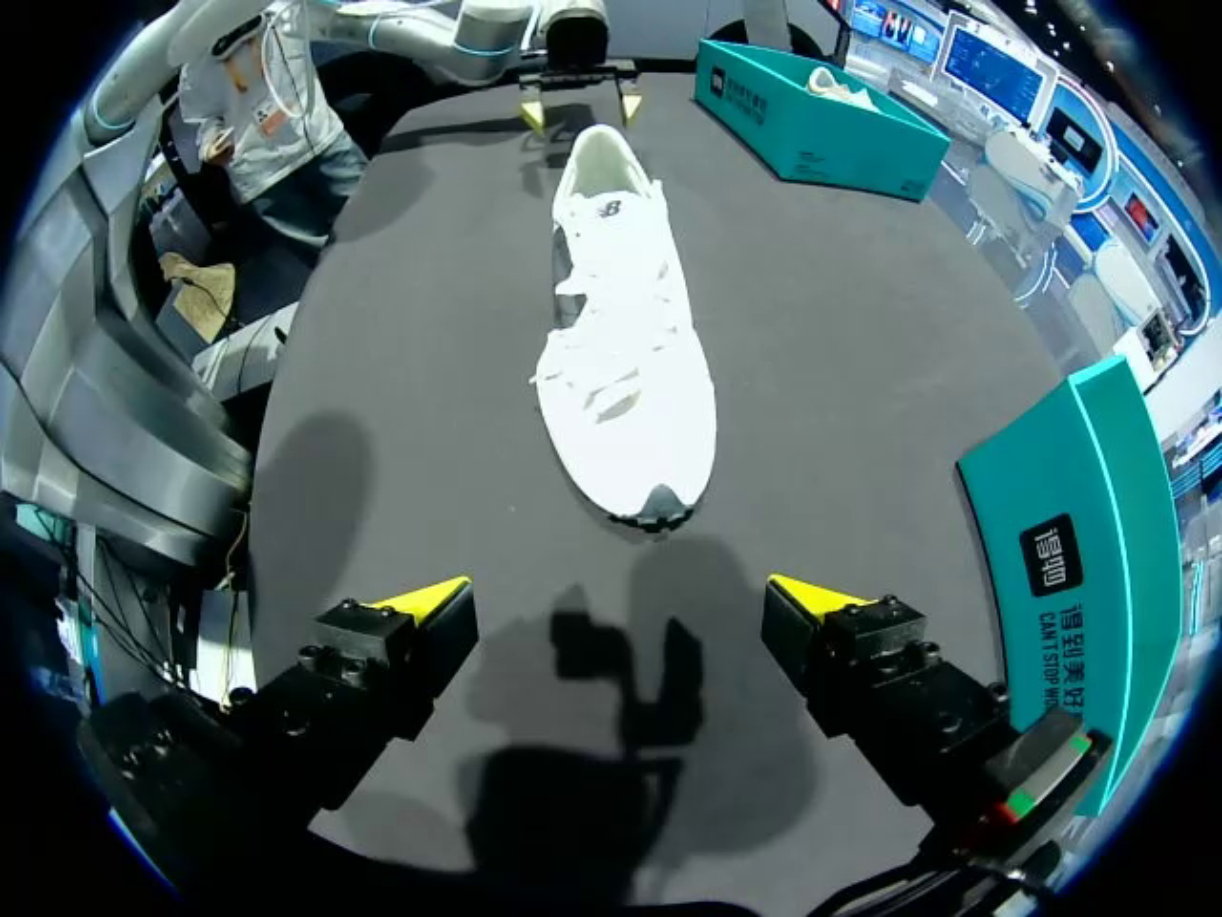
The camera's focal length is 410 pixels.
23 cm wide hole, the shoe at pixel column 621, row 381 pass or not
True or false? True.
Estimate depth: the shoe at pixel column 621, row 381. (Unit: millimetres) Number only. 215
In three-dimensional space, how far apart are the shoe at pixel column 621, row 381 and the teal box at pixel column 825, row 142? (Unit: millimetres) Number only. 468
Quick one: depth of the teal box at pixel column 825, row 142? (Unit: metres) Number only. 0.367
